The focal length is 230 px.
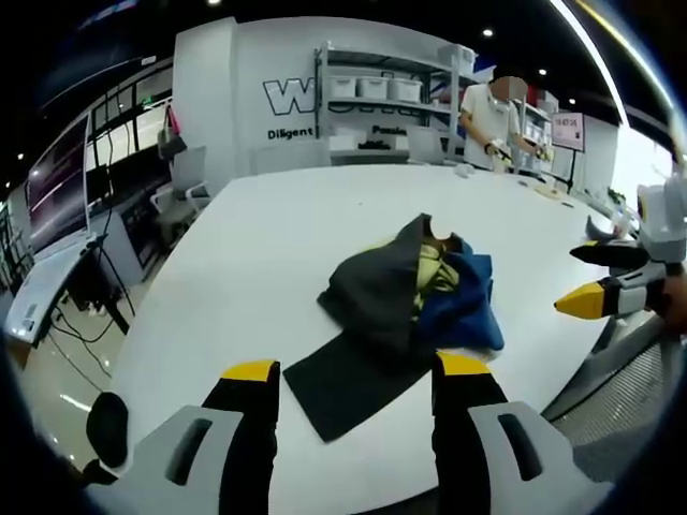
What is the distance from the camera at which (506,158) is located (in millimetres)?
1178

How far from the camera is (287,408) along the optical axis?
0.172 metres

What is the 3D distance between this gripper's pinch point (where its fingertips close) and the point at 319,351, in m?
0.120

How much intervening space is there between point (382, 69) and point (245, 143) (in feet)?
6.422

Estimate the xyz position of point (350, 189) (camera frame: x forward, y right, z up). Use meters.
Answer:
(0.736, 0.006, 0.226)

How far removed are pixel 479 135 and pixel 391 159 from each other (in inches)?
57.86

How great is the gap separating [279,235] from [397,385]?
36.8 cm

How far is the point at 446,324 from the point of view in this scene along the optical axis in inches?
8.92

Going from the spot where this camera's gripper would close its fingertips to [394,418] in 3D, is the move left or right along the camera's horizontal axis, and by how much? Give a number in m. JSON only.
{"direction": "right", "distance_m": 0.044}

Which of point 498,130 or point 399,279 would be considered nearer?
point 399,279

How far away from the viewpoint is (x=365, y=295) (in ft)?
0.827

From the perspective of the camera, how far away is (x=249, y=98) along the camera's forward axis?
6.370 feet

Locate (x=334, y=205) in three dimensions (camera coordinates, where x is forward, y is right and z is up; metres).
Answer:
(0.600, -0.038, 0.139)

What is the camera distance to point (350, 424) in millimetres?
161

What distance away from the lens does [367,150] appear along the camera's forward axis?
2082 mm

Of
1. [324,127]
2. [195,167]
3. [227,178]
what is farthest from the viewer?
[227,178]

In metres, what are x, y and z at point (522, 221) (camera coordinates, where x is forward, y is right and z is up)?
(0.558, 0.547, 0.113)

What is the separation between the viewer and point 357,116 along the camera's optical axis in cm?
244.2

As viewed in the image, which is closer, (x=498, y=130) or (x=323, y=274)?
(x=323, y=274)

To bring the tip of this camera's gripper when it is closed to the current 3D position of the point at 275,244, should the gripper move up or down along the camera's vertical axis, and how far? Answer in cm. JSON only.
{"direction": "up", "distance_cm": 7.6}

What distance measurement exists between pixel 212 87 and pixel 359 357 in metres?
2.734

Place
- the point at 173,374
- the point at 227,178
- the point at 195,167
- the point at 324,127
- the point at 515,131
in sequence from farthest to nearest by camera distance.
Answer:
1. the point at 227,178
2. the point at 324,127
3. the point at 195,167
4. the point at 515,131
5. the point at 173,374

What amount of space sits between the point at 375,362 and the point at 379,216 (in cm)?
38.7

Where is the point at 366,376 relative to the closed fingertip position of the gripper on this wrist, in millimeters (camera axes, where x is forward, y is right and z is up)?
(79, 20, -67)

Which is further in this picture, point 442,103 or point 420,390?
point 442,103

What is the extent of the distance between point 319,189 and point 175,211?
5.408 feet

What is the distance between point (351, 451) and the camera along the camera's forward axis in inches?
5.46
